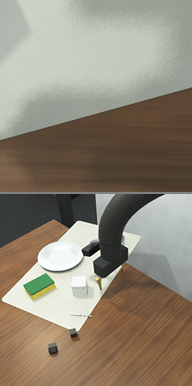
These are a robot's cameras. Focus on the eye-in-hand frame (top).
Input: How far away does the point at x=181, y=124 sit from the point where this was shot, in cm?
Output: About 15.5 cm.
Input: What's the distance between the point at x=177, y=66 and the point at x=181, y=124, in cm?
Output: About 2.9 cm.
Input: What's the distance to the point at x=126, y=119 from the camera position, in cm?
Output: About 15.3 cm.
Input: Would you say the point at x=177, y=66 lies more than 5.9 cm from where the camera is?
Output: Yes.
